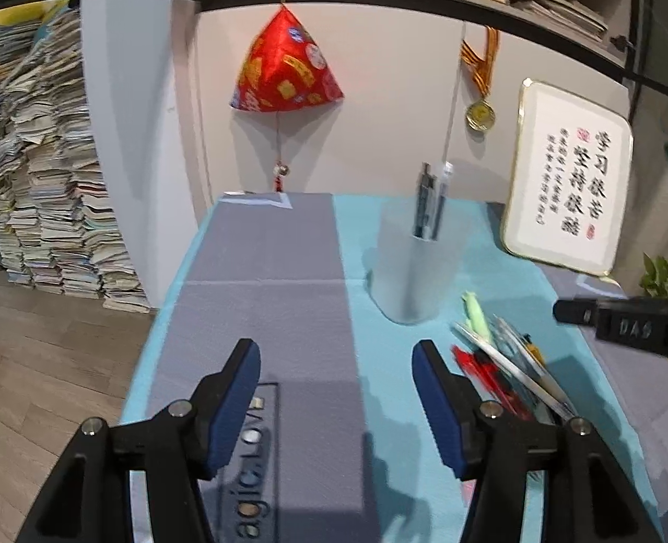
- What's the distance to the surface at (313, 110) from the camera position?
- 22.5 in
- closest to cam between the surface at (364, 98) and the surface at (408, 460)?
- The surface at (408, 460)
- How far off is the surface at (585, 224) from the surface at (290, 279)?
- 15.2 in
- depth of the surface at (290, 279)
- 12.6 in
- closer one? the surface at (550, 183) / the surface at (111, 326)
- The surface at (550, 183)
